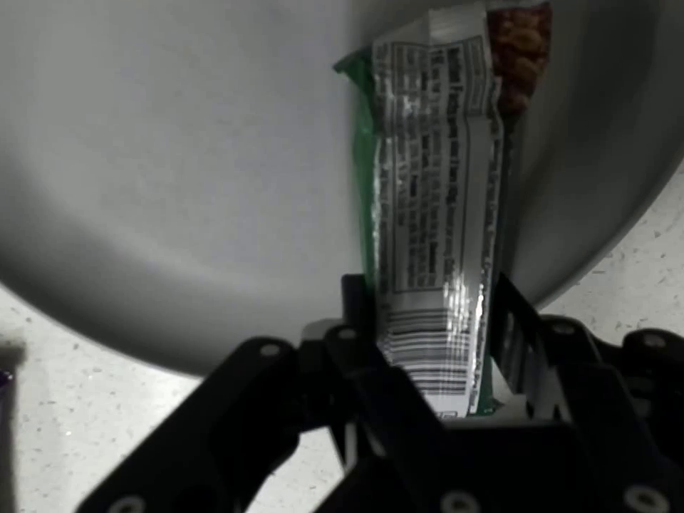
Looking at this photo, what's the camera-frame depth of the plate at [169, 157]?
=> Approximately 0.176 meters
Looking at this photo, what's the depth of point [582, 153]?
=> Approximately 0.177 meters
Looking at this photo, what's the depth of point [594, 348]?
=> Approximately 0.119 meters
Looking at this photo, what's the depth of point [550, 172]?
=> Approximately 0.181 meters
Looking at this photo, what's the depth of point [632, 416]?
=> Approximately 0.088 meters
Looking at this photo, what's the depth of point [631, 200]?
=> Approximately 0.176 meters
